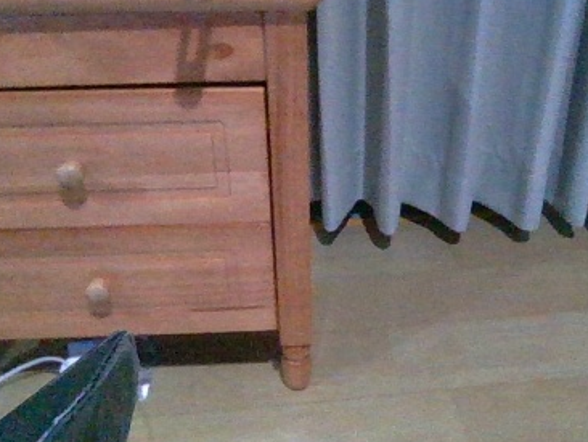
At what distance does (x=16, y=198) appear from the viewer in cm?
65.6

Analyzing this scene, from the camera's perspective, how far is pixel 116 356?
95mm

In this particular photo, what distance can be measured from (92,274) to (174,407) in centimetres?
23.4

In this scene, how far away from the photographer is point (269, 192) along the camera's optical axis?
65.9 cm

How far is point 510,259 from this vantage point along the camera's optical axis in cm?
108.0

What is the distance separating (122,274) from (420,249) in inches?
22.76

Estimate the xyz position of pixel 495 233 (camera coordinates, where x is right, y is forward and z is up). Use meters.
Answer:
(0.365, 1.135, -0.023)

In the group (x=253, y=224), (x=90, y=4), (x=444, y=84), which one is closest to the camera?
(x=90, y=4)

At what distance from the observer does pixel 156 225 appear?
675mm

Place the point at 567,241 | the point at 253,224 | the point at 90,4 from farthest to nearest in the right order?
the point at 567,241
the point at 253,224
the point at 90,4

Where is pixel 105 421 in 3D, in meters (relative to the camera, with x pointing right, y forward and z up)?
(-0.026, 0.091, -0.028)

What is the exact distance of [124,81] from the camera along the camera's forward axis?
0.596m

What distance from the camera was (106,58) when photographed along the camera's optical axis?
1.916 ft

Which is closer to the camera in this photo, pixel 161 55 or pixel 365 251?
pixel 161 55

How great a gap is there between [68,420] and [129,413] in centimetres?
2.0

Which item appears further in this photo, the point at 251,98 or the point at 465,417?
the point at 465,417

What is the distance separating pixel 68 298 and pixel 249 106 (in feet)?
0.994

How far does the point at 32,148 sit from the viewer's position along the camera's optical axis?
62.7 cm

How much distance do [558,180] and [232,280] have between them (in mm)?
553

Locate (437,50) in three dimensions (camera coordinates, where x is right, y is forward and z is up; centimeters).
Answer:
(20.4, 89.1, 24.1)

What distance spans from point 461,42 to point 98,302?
0.579 metres

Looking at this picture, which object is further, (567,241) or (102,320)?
(567,241)

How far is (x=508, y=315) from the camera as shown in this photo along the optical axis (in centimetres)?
97.5
